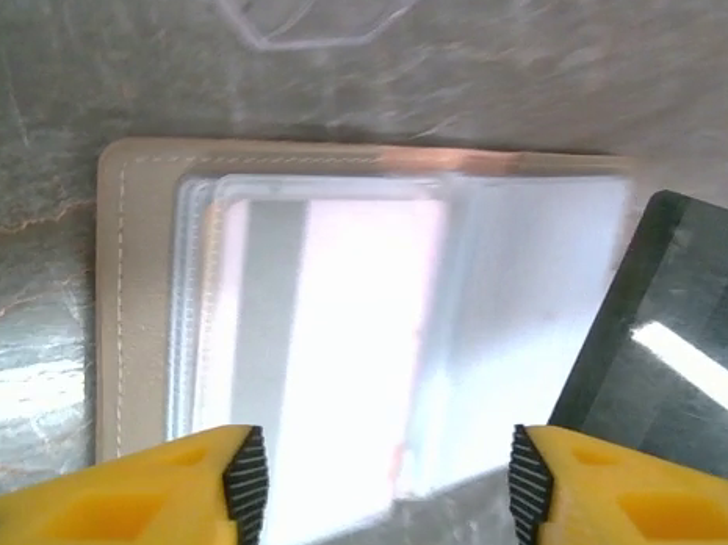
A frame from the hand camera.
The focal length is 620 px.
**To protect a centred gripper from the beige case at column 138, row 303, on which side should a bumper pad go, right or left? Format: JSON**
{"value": "left"}

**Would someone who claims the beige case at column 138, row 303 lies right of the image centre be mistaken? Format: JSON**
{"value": "yes"}

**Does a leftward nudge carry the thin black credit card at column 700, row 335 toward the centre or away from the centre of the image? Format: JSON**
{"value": "toward the centre"}

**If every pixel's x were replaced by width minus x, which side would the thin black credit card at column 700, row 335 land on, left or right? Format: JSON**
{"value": "left"}

